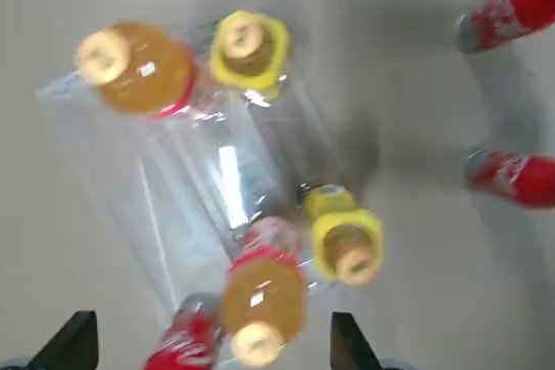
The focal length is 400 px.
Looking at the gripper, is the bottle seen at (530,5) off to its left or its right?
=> Right, as far as I can tell.
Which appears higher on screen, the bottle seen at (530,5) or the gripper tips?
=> The bottle seen at (530,5) is higher in the shot.
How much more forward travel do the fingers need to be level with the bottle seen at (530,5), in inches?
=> 8.8 in in the pointing direction.
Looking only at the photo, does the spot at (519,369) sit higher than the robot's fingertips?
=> No.
